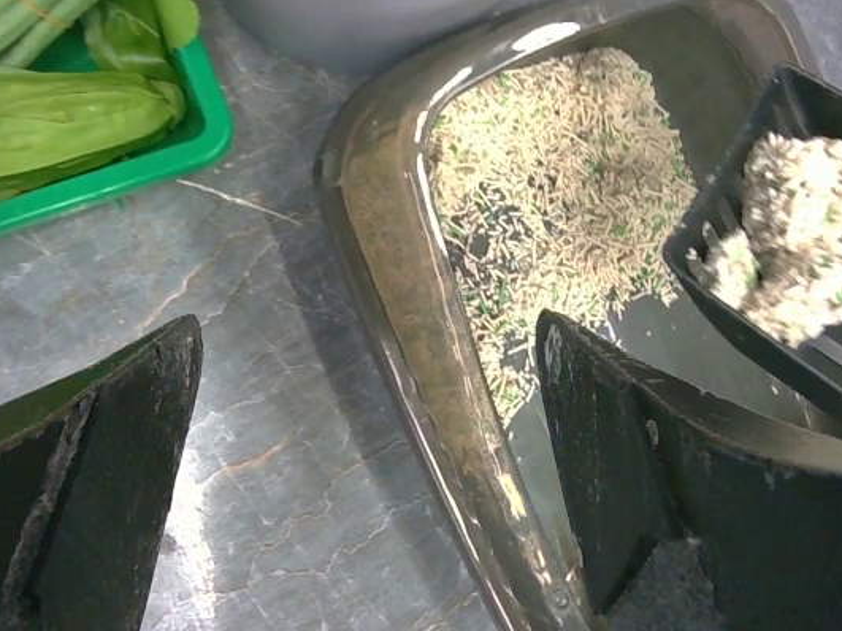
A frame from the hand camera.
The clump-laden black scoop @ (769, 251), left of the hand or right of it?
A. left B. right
B
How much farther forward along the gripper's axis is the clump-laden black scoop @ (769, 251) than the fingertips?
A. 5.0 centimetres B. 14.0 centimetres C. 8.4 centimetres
A
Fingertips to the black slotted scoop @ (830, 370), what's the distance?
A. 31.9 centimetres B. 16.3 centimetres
B
